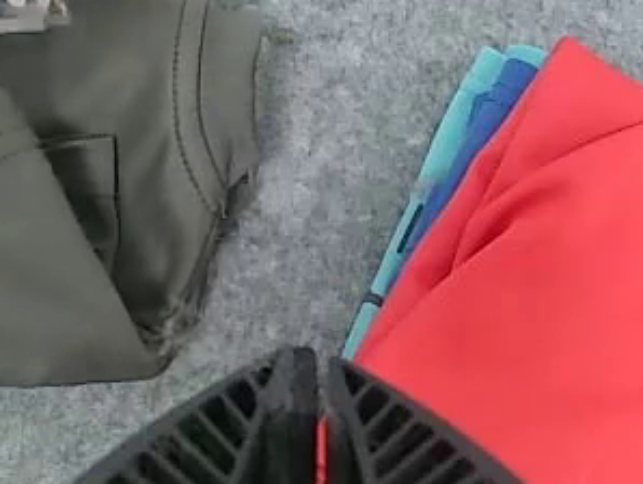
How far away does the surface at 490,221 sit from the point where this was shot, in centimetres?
About 29.3 centimetres.
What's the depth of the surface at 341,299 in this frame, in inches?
13.2 inches from the camera.
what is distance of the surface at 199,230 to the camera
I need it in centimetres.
I'd say 32.2 centimetres.
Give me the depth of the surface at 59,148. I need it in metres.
That's 0.307 metres.
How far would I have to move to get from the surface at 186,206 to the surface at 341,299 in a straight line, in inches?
I'd say 2.4 inches.
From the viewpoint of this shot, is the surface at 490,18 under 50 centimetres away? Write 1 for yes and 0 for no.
1
